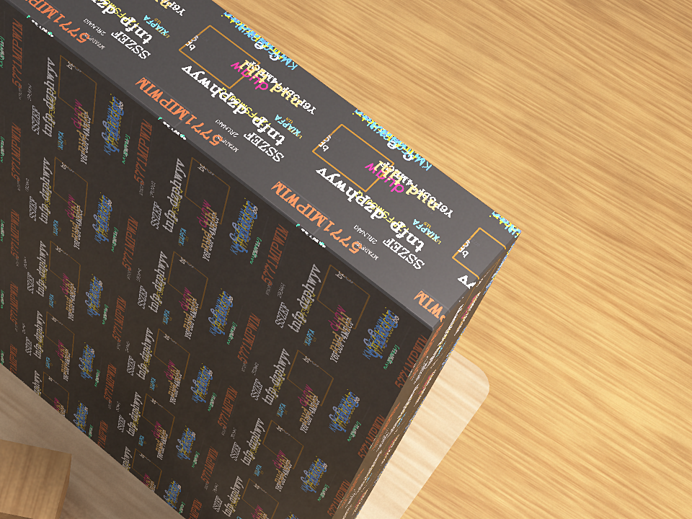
1. What's the distance between the surface at (570, 282) and the surface at (355, 517)?
226 mm.
2. Range to the surface at (230, 460)?
650 mm.
3. Report the depth value at the surface at (570, 282).
869 mm.
4. Say the depth of the surface at (486, 365).
824 mm.
